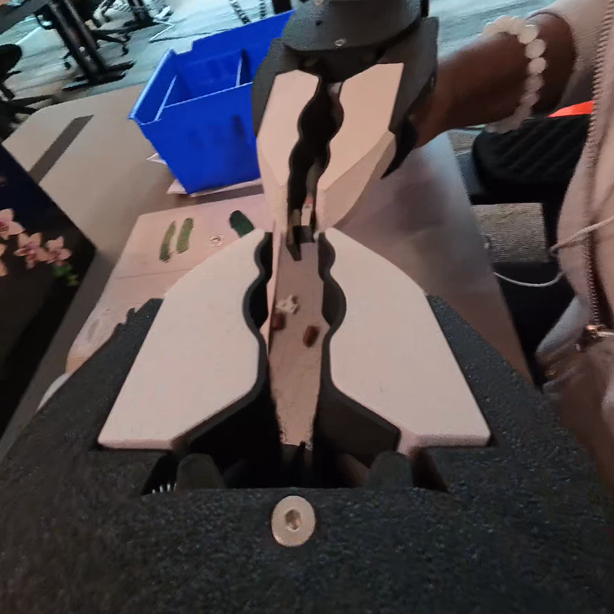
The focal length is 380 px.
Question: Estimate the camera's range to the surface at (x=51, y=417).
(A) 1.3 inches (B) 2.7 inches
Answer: B

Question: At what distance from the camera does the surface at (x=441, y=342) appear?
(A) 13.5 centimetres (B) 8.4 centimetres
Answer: B

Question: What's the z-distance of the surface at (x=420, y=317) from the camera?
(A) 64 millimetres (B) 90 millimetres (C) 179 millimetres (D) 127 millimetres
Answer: B

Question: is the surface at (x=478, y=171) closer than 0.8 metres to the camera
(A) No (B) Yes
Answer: B

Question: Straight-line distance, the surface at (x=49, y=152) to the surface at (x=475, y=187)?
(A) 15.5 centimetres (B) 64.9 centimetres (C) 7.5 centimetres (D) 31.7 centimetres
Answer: B

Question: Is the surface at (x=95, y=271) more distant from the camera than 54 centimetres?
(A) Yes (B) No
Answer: B

